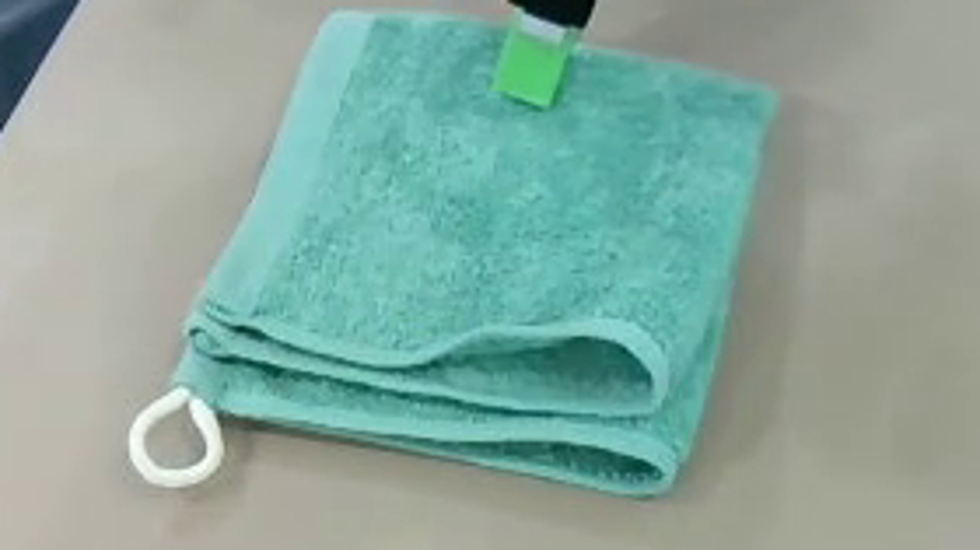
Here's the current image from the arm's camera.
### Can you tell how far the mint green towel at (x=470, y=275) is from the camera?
41.7 cm

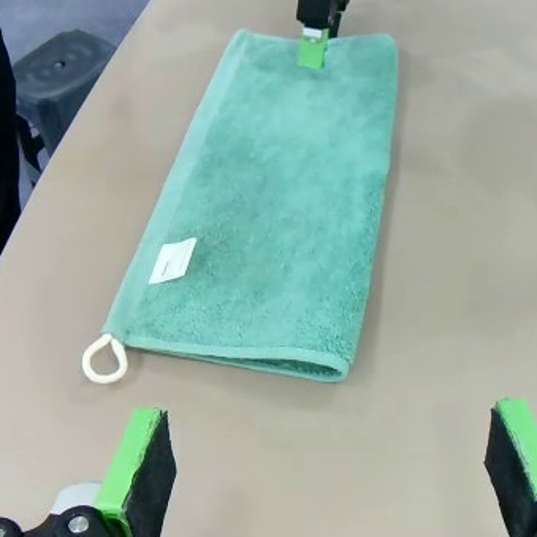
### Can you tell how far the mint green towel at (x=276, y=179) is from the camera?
43.5 cm

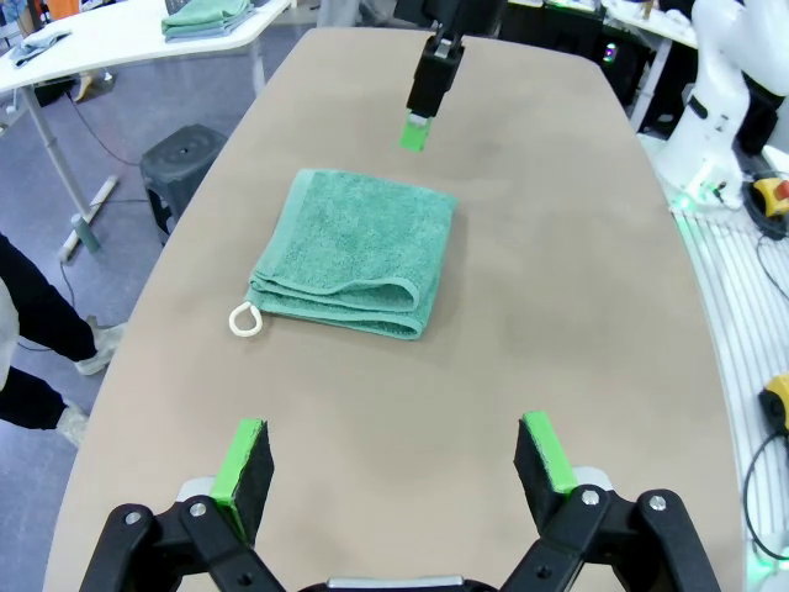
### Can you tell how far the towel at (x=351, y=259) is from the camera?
42.0 cm

